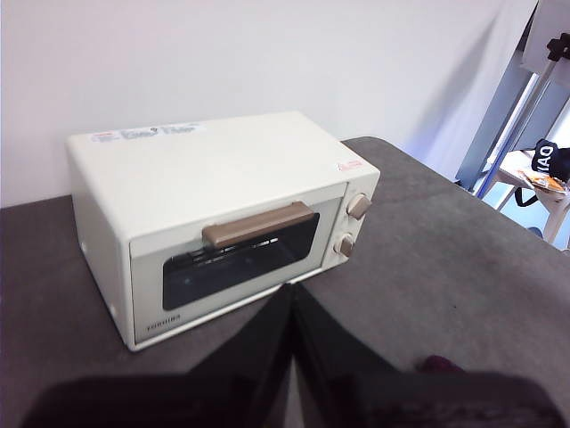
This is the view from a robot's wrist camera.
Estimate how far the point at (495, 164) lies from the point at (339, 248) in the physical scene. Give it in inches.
37.6 in
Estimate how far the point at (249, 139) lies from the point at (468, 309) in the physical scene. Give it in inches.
17.9 in
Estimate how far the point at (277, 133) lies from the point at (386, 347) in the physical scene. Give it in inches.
13.9 in
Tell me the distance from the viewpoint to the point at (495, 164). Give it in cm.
134.1 cm
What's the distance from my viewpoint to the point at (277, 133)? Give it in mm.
612 mm
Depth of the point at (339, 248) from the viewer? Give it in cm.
62.7 cm
